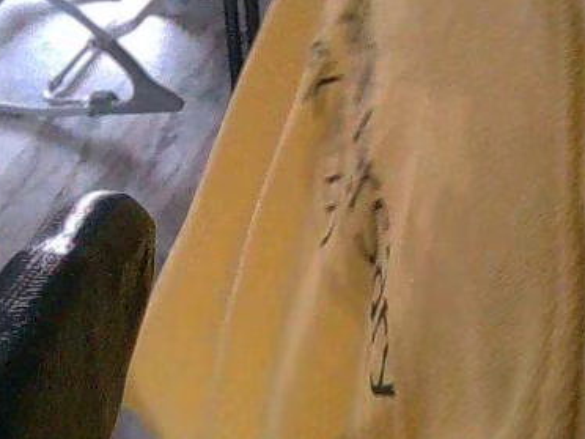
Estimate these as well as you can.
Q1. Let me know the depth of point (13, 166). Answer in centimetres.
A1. 103.2 cm

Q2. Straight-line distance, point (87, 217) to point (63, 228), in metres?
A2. 0.004 m

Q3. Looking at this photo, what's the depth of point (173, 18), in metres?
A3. 1.264 m

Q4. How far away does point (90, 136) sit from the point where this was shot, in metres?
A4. 1.062 m

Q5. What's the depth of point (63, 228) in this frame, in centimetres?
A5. 8.7 cm

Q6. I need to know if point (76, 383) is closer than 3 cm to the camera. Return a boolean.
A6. false

